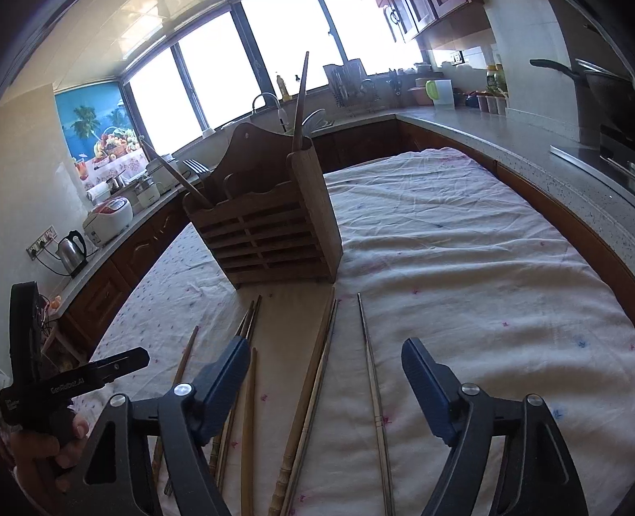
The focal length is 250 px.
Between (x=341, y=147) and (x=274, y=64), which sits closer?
(x=341, y=147)

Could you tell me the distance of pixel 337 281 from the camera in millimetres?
264

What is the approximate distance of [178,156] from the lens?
1.857 m

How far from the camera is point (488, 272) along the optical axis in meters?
0.196

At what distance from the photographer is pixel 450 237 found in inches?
10.09

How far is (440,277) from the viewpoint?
0.216 metres

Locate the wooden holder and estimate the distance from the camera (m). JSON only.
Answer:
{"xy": [267, 222], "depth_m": 0.237}

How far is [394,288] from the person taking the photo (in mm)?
226

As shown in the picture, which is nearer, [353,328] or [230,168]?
[353,328]

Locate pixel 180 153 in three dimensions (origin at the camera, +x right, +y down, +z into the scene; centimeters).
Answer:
(-122.1, -95.4, 184.1)

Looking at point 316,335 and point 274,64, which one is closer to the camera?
point 316,335

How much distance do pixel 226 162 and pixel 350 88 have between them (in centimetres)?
146.4

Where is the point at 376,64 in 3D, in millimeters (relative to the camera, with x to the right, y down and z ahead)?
(433, -1496, 1432)

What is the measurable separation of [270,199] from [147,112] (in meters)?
2.639

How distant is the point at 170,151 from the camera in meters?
1.976

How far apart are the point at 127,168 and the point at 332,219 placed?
2.341m

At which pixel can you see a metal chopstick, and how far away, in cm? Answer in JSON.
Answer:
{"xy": [373, 396], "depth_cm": 14.8}

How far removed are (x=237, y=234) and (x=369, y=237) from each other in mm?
160

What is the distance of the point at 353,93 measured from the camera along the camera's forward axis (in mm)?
1335
